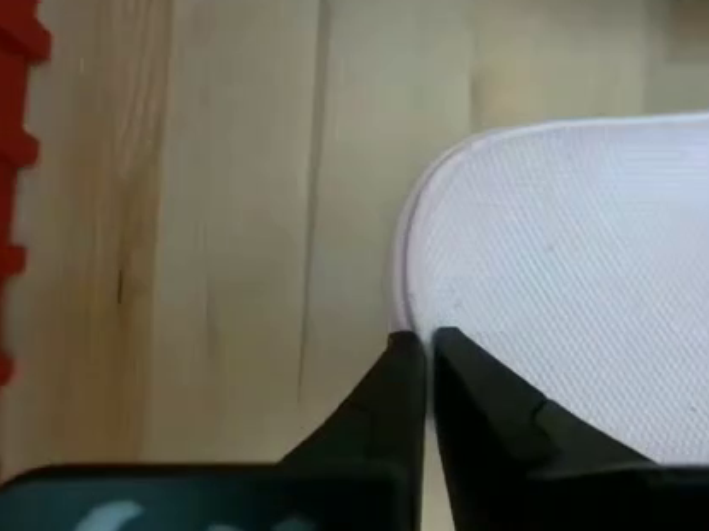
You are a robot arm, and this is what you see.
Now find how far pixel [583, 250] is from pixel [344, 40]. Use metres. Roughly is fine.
0.09 m.

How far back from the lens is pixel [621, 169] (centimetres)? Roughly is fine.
13 cm.

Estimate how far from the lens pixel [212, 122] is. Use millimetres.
157 mm.

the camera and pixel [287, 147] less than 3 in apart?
No.

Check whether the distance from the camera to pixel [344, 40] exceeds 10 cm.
Yes.

